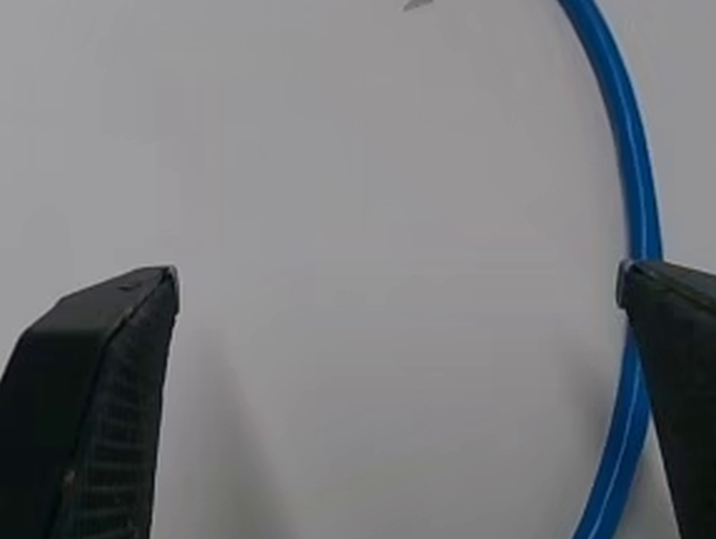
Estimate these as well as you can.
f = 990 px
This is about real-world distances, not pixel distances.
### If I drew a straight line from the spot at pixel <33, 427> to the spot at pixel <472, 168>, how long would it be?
4.2 inches.

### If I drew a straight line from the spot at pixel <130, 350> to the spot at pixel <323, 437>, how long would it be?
2.2 inches.

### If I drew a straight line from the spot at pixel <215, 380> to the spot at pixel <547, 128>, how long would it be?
2.9 inches.

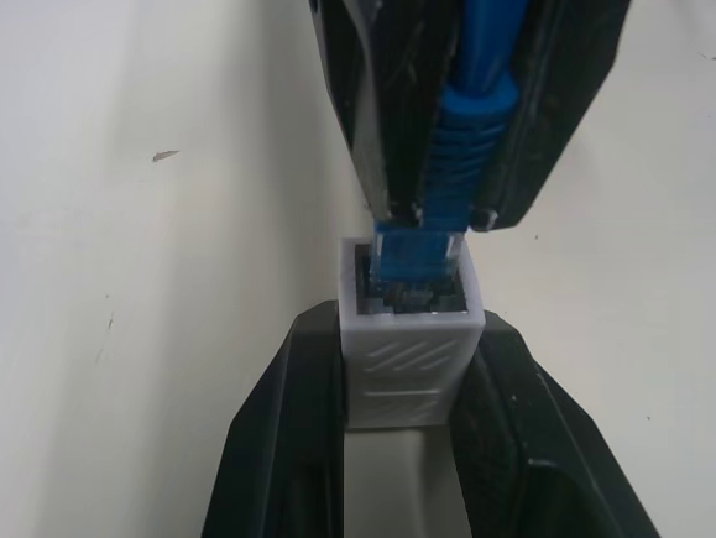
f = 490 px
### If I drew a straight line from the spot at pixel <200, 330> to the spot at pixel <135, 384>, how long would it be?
0.6 inches.

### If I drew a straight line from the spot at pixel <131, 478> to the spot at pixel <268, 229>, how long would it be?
2.3 inches.

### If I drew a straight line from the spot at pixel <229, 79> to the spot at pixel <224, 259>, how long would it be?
2.4 inches.

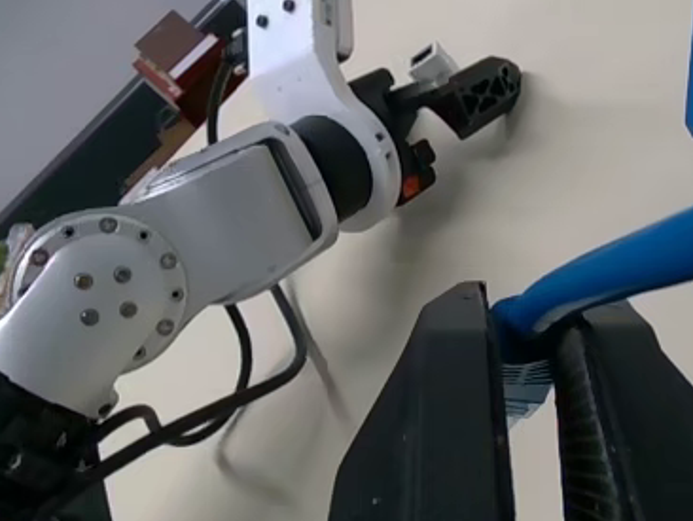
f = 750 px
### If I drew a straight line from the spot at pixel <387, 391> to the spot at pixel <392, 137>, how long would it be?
10.2 inches.

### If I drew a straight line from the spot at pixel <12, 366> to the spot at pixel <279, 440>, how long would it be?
4.7 inches.

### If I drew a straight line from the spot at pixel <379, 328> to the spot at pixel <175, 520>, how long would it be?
5.0 inches.

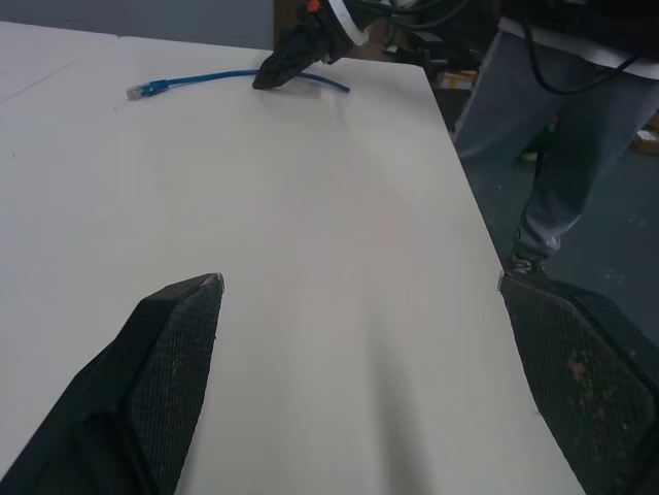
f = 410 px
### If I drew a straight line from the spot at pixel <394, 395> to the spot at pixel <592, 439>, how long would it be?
4.7 inches.

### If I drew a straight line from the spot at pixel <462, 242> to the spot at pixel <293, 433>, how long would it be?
6.7 inches.

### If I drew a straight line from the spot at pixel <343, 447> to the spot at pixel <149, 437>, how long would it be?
4.6 inches.

